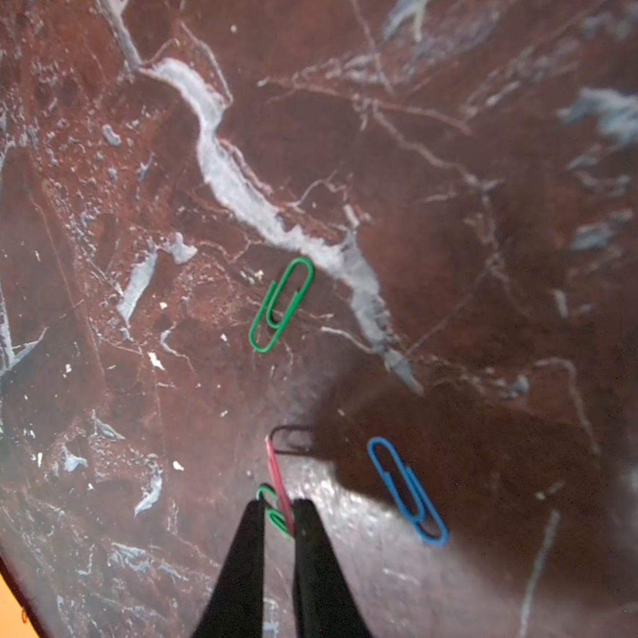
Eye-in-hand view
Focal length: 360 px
How far is the blue paperclip at 406,492 from the tool's pointing line, up or down, in the wrist camera image?

Estimate: 0.008 m up.

Find the gripper-frame vertical offset from the pointing axis to the green paperclip at 281,303.

Around 0.045 m up, I think.

Check the distance from my fingertips to the red paperclip at 276,475.

0.019 m away.

if the hand moves 0.013 m straight ahead, does it still fall short of the green paperclip at 281,303
Return a boolean.

true

Which side would I find the blue paperclip at 406,492 on relative to my fingers, left or right?

right

